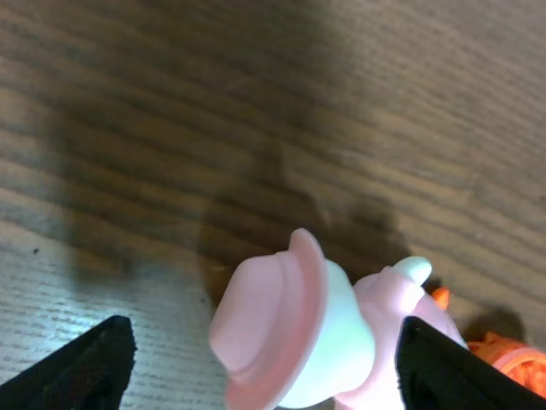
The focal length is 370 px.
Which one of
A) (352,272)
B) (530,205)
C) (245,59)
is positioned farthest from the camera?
(530,205)

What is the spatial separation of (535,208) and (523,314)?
0.193 feet

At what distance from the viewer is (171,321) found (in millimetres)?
144

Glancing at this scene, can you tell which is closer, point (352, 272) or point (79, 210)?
point (79, 210)

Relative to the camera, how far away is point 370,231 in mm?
170

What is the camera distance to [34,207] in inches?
4.94

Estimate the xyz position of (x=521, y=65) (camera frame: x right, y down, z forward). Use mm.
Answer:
(126, -71, 191)

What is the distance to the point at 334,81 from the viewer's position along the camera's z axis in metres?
0.159

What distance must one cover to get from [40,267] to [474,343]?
0.672 ft

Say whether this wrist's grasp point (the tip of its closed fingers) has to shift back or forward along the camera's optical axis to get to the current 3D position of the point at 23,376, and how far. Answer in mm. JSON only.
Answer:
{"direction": "back", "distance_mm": 32}

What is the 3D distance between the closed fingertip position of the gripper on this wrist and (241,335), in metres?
0.022

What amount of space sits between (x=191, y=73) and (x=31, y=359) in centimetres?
12.0

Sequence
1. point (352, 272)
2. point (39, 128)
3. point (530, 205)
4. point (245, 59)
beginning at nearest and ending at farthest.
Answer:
1. point (39, 128)
2. point (245, 59)
3. point (352, 272)
4. point (530, 205)

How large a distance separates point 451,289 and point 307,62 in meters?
0.132

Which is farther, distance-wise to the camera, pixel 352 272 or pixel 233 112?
pixel 352 272

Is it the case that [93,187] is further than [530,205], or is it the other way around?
[530,205]

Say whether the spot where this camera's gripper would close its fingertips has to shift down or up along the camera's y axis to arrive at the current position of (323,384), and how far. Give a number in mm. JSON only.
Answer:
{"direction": "down", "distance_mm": 22}

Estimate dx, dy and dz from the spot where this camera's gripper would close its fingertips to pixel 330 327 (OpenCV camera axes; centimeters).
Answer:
(2.2, 0.3, 1.6)

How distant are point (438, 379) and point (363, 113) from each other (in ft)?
0.392

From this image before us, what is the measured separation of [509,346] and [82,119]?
21.4cm

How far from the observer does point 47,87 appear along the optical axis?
0.123m

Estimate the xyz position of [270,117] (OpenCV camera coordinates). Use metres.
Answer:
(-0.001, -0.035, 0.150)

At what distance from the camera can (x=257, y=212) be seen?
0.152 m

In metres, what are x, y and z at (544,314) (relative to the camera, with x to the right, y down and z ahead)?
(0.153, 0.062, 0.213)

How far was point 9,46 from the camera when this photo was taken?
4.68 inches

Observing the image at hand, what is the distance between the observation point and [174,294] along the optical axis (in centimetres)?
14.4

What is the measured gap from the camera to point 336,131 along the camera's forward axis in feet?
0.527
